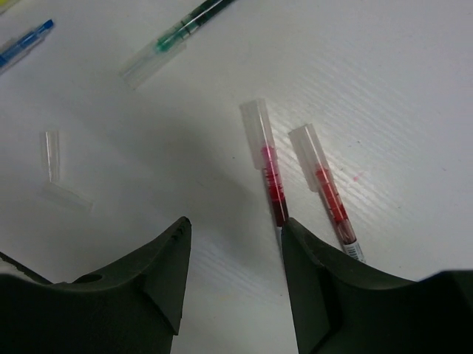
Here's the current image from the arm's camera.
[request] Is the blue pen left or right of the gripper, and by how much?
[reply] 136 mm to the left
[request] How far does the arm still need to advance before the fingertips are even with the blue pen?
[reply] 97 mm
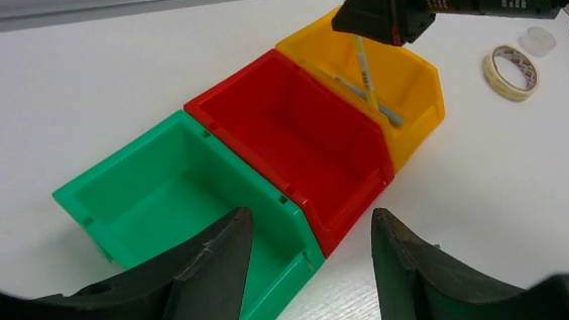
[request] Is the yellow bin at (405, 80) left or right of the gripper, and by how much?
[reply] 99 mm to the right
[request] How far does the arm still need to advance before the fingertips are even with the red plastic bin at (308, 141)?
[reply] 223 mm
